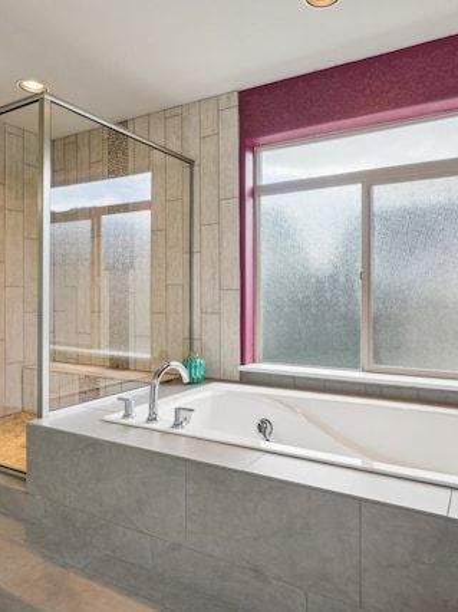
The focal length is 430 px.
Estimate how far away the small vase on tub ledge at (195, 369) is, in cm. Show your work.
Opposite edges: (191, 351), (200, 383)
True size: about 21.6 cm
Size in pixels = sqrt((200 - 191)^2 + (383 - 351)^2) = 33 px
Depth = focal length * true size / size in pixels = 430 * 21.6 / 33 = 281.5 cm
